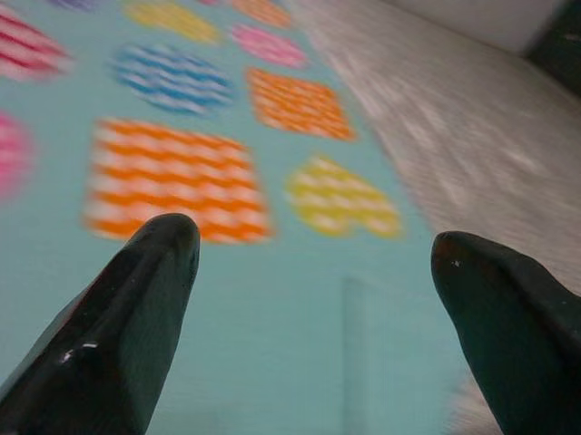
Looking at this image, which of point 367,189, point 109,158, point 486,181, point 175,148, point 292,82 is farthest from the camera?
point 486,181

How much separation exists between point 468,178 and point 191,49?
493 mm

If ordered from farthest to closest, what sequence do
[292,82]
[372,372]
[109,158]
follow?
[292,82] → [109,158] → [372,372]

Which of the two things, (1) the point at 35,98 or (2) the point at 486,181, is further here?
(2) the point at 486,181

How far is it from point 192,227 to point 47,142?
0.850 feet

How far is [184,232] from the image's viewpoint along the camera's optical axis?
0.297 feet

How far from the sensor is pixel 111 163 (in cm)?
30.0

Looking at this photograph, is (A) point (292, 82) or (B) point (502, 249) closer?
(B) point (502, 249)

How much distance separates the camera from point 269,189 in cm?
36.3

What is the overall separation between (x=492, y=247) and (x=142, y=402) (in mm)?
79

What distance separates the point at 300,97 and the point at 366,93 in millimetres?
213

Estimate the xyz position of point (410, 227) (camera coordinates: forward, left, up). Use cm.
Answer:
(42.7, -13.4, -1.1)

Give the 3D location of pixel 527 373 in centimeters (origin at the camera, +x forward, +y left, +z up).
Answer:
(6.5, -4.1, -2.7)

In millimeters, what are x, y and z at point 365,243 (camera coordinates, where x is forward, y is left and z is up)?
(367, -70, -26)

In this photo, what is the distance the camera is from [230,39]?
1.956ft

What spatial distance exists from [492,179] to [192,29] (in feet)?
1.904

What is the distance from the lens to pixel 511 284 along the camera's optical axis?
70 millimetres

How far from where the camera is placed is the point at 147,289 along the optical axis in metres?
0.067

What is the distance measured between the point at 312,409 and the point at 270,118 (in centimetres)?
34.4

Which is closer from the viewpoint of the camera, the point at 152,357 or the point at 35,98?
the point at 152,357

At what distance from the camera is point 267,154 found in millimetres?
405

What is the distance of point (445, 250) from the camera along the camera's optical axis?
0.311ft

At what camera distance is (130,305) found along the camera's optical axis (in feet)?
0.203
